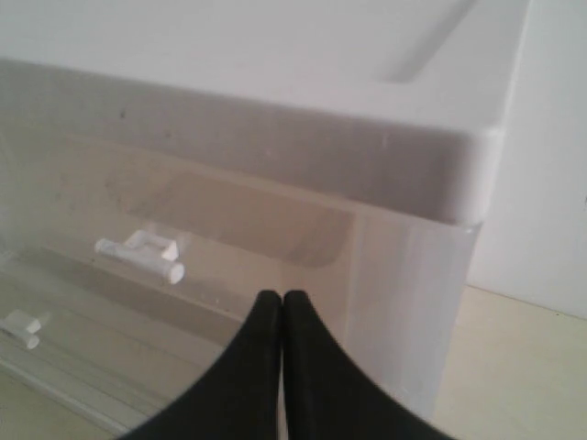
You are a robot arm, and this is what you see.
| the point at x=436, y=215 camera distance | 7.6 cm |
| distance camera to the point at x=227, y=137 | 8.9 cm |
| depth at the point at x=479, y=74 | 9.2 cm |
| the point at x=577, y=97 distance to camera | 25.6 cm |
| dist the point at x=436, y=215 to the point at x=223, y=402 | 4.5 cm |
| the point at x=223, y=402 distance from viewpoint | 6.8 cm |
| range to the point at x=315, y=110 | 7.8 cm |
